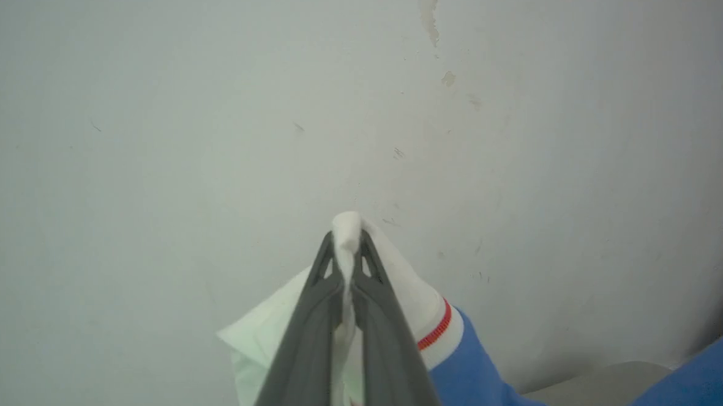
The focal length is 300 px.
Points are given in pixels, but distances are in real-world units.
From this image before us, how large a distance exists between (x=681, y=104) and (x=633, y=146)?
111mm

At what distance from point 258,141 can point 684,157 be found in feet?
2.056

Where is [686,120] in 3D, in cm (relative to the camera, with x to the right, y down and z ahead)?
(49.3, -12.6, 44.1)

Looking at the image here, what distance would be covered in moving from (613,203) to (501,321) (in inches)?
9.85

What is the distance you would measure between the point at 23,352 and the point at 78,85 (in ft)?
1.144

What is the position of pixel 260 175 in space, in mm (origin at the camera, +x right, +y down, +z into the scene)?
(-111, -29, 330)

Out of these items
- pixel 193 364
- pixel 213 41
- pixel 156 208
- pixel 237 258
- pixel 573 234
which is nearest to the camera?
pixel 213 41

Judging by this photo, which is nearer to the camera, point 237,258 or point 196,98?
point 196,98

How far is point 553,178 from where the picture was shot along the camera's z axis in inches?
16.44

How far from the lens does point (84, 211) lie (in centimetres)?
30.4

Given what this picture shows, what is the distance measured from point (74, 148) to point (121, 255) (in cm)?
12.3

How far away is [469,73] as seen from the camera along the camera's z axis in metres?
0.347

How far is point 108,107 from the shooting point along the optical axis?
27.2cm

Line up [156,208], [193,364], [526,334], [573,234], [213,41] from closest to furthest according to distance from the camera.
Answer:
[213,41]
[156,208]
[193,364]
[573,234]
[526,334]

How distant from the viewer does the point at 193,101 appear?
287 millimetres

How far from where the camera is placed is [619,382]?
2.162 feet

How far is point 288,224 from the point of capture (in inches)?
14.15

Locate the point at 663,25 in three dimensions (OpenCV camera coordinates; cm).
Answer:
(40.7, -24.0, 38.4)

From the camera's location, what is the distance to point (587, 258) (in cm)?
48.3

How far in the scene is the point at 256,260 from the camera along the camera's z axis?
369 mm

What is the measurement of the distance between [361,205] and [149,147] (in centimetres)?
23.2

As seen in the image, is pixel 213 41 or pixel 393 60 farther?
pixel 393 60

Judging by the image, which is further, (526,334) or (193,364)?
(526,334)
